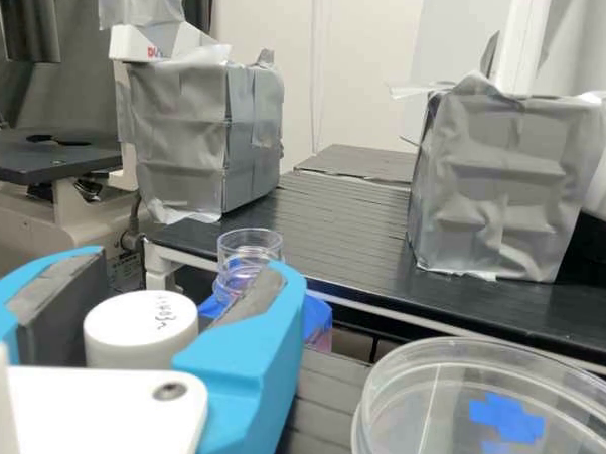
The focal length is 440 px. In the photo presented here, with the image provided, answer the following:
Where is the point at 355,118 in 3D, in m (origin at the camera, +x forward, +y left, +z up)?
(1.197, -0.144, 0.297)

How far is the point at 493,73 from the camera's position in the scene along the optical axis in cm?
26.3

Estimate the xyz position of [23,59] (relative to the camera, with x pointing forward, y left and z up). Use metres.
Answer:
(0.439, 0.271, 0.163)

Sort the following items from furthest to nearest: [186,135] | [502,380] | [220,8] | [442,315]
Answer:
[220,8], [186,135], [442,315], [502,380]

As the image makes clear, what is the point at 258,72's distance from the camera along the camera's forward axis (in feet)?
1.21

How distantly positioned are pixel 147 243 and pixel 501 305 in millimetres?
231

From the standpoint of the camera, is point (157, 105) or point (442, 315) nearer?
point (442, 315)

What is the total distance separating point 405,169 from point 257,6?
842 mm

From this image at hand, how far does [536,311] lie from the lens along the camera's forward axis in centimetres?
24.8

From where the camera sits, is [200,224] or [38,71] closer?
[200,224]

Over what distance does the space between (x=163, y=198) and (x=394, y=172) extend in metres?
0.32

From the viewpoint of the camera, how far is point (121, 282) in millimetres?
455

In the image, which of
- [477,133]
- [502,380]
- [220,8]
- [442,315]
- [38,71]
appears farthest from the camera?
[220,8]

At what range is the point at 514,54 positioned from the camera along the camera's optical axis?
0.815 ft

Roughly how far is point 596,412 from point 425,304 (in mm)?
108

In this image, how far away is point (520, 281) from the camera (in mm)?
286

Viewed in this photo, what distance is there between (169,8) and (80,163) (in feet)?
0.52

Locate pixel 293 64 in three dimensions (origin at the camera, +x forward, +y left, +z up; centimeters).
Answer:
(121.7, 2.6, 44.7)

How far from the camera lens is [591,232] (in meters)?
0.30

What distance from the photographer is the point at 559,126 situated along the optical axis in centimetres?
25.5

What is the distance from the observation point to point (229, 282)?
229 millimetres

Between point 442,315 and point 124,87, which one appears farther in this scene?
point 124,87

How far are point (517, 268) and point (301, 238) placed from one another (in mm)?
151
